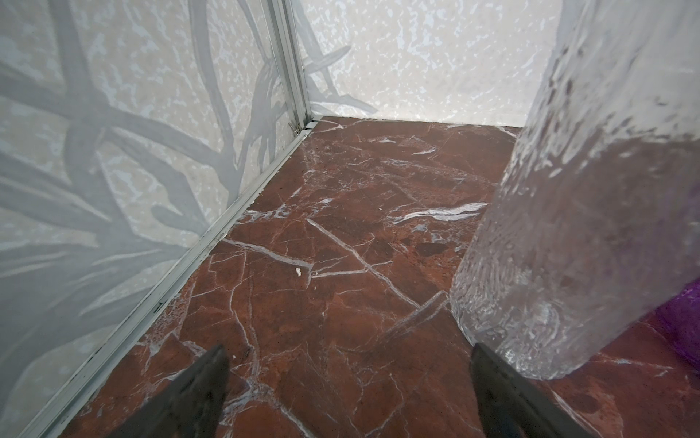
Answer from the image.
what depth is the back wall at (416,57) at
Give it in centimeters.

36.9 cm

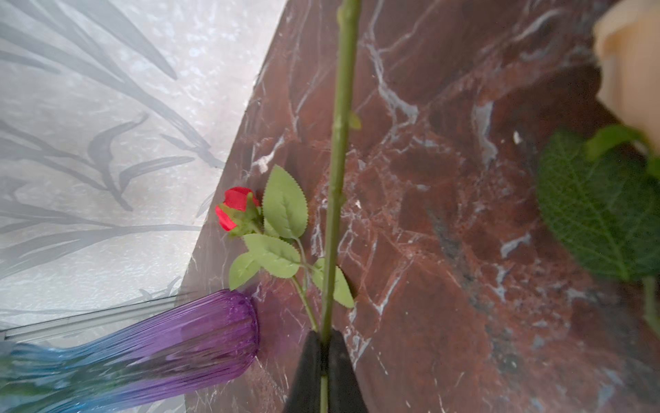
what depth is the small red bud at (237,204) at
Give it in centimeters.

28.4 cm

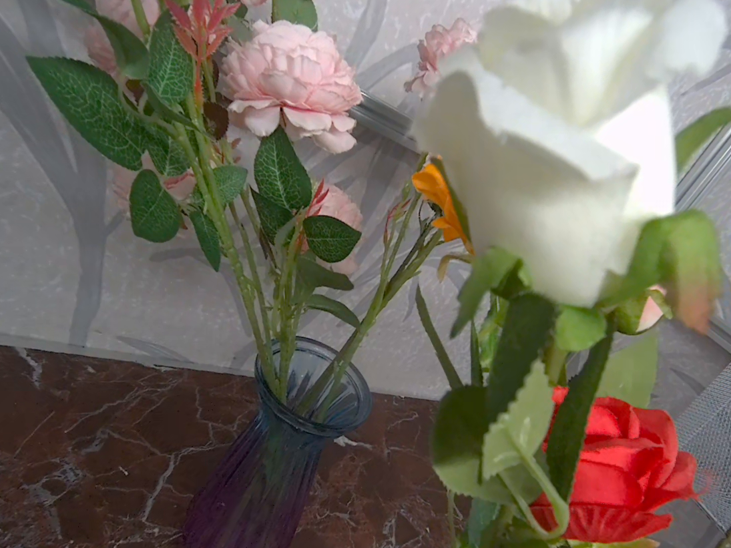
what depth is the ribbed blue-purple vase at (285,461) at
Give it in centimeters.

35.4 cm

